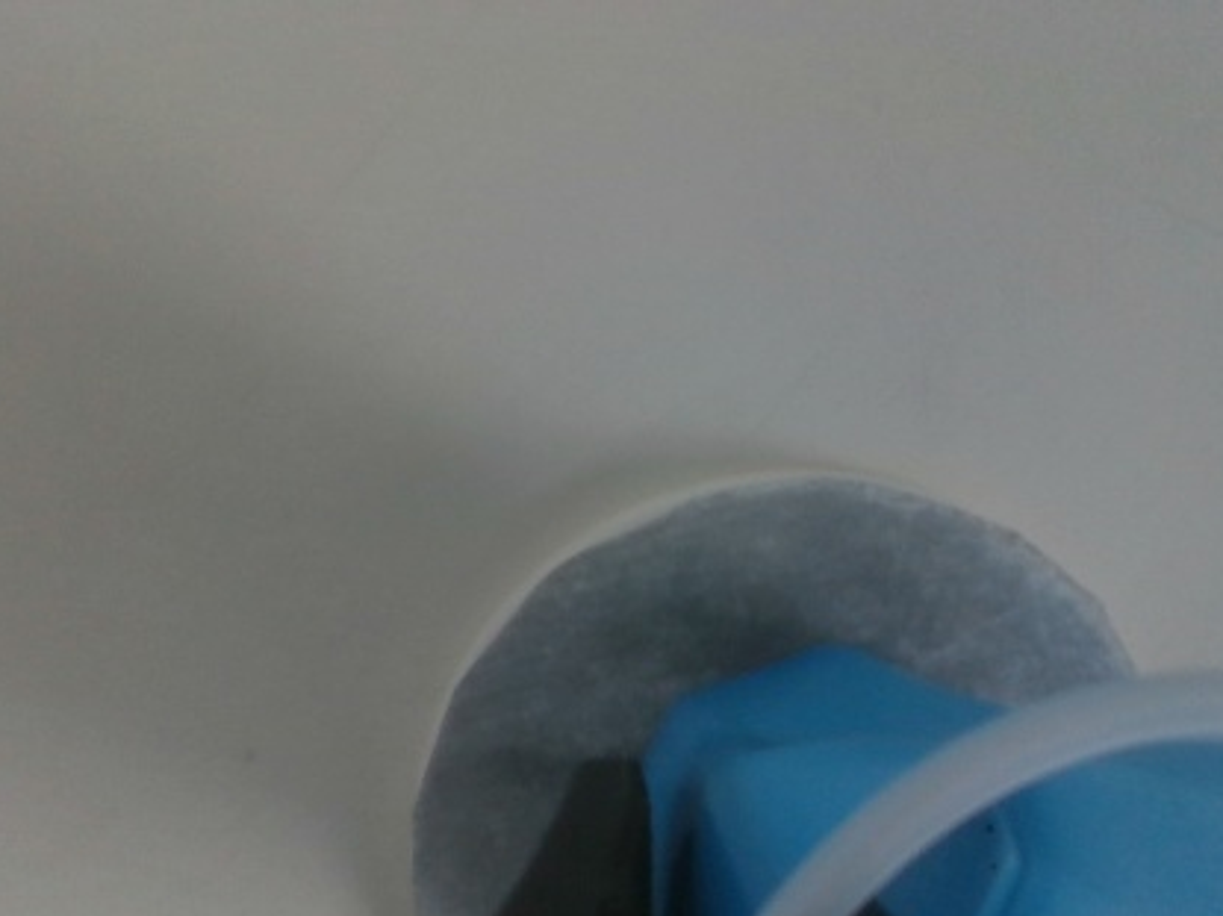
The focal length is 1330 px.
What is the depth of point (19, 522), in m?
0.140
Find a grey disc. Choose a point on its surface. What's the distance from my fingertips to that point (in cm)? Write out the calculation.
Where the fingertips would meet: pixel (686, 878), depth: about 11.9 cm
Grey disc: pixel (702, 664), depth: about 14.6 cm
Forward = object depth - fingertip depth = 14.6 - 11.9 = 2.7 cm
Right of the fingertips: about 0.3 cm
Down from the fingertips: about -1.6 cm
Distance = sqrt(forward^2 + right^2 + down^2) = sqrt(2.7^2 + 0.3^2 + (-1.6)^2) = 3.2 cm
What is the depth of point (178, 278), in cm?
13.9
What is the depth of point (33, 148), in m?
0.135
